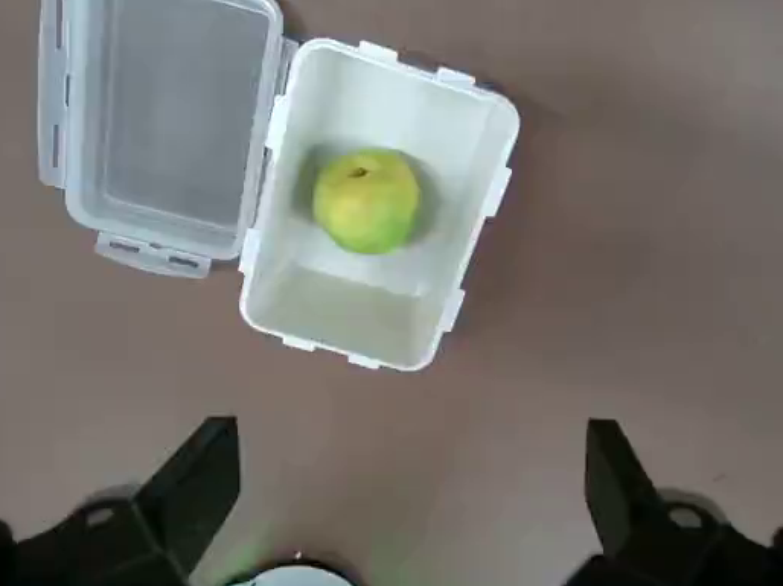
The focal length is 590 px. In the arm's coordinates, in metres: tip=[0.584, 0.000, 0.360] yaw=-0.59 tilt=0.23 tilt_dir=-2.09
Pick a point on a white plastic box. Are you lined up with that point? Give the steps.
White plastic box: pixel (460, 154)
Where the gripper would land: (437, 148)
Error right in the image ≈ 0.019 m
Error up in the image ≈ -0.005 m
Image right, in the arm's axes = (cos(yaw), sin(yaw)) = (cos(-0.59), sin(-0.59)) = (0.831, -0.556)
Image up, in the arm's axes = (-sin(yaw), cos(yaw)) = (0.556, 0.831)
Move = error right × image right + error up × image up = 0.019 × (0.831, -0.556) + (-0.005) × (0.556, 0.831) = (0.013, -0.015) m
Target = tip + move = (0.584, 0.000) + (0.013, -0.015) = (0.597, -0.015) m
Length of the move = √(0.013² + (-0.015)²) = 0.01985 m
Lined up (within 0.02 m)? 0.01985 < 0.02, so yes
